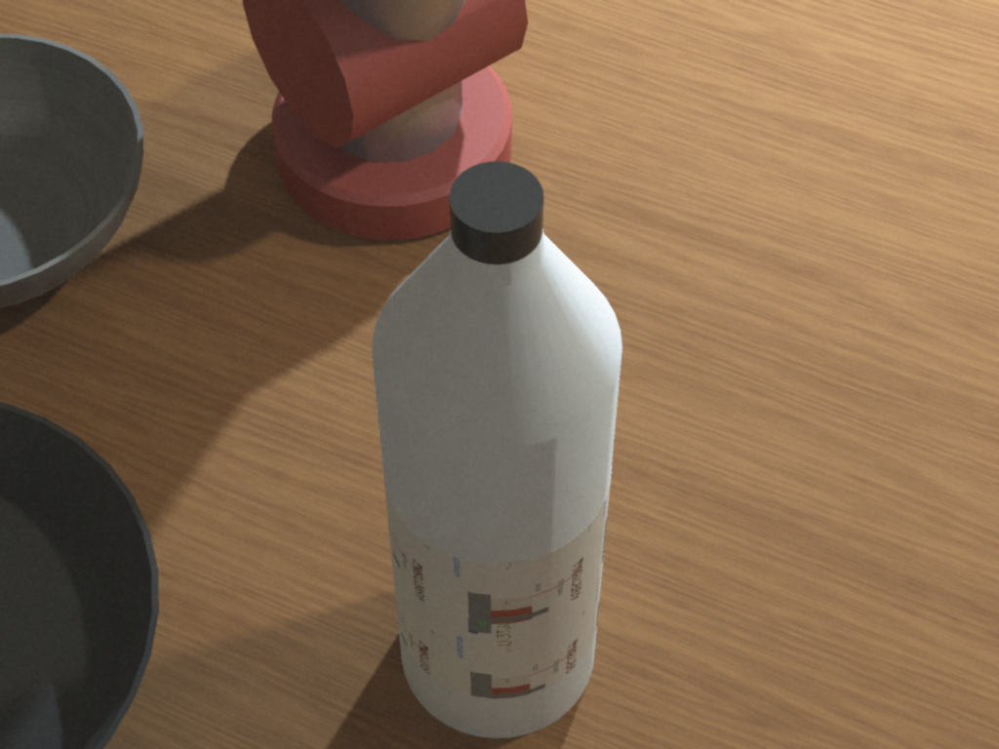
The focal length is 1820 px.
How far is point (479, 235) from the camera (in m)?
0.57
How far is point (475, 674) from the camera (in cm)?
75.5
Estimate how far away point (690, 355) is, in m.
0.93
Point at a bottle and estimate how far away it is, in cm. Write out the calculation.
Pixel: (497, 460)
Endpoints: (383, 460), (613, 438)
Span in the image = sqrt((613 - 383)^2 + (460 - 438)^2) = 231 px
Actual span: about 8.4 cm
Depth = focal length * actual span / span in the image = 1820 * 8.4 / 231 = 66.2 cm
